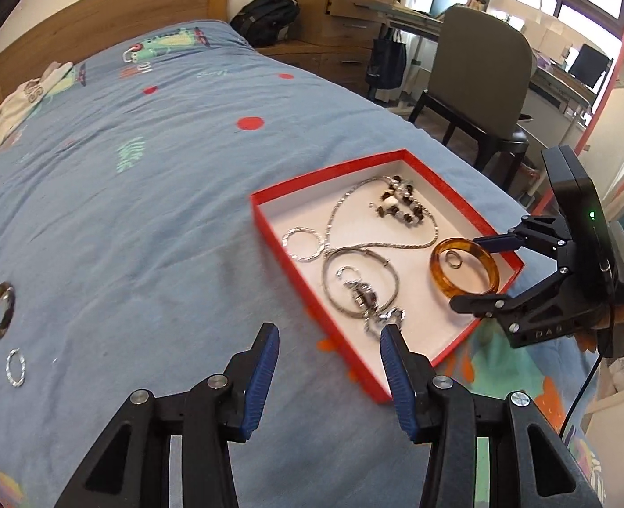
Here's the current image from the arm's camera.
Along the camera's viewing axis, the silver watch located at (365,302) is 8.7 in out.
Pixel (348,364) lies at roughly 7.3 in from the camera.
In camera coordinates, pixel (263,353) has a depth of 3.7 in.
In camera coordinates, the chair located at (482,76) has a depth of 25.9 in.
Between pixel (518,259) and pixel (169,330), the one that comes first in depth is pixel (169,330).
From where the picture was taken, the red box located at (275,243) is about 8.6 in away.
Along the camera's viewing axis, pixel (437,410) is 2.5 in out.
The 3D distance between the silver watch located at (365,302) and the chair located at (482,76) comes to 38.2 in.
